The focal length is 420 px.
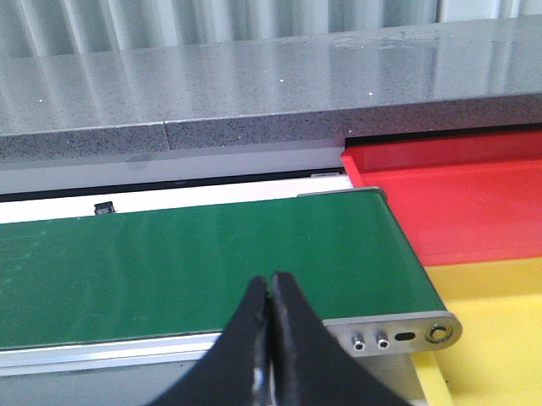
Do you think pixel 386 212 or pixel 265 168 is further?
pixel 265 168

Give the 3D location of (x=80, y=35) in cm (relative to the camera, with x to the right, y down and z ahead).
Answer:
(-47.9, -40.4, 107.4)

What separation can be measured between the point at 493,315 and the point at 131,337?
266 mm

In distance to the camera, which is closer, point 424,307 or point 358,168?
point 424,307

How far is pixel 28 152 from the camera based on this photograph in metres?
0.525

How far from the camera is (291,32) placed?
1084 mm

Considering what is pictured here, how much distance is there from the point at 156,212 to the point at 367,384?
0.324 m

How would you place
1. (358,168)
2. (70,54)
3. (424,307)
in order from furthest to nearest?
(70,54) → (358,168) → (424,307)

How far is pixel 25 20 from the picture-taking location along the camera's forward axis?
1.058 metres

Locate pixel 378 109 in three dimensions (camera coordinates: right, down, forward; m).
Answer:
(0.132, -0.100, 0.501)

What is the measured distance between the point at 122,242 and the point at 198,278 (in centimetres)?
8.5

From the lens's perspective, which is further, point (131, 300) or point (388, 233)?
point (388, 233)

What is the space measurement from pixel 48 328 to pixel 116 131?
0.303 meters

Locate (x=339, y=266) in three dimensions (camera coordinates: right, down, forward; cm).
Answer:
(4.8, 5.0, 28.6)

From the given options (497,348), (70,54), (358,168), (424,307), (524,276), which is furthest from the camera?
(70,54)

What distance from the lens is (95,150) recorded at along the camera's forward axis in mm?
524

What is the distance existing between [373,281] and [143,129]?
0.353 metres

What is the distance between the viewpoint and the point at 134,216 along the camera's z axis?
1.201ft

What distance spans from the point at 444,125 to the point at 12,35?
1.079m

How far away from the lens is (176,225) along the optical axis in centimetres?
34.8

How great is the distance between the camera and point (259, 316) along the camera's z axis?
8.9cm

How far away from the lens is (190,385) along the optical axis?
66 mm

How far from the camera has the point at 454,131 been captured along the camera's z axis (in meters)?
0.527
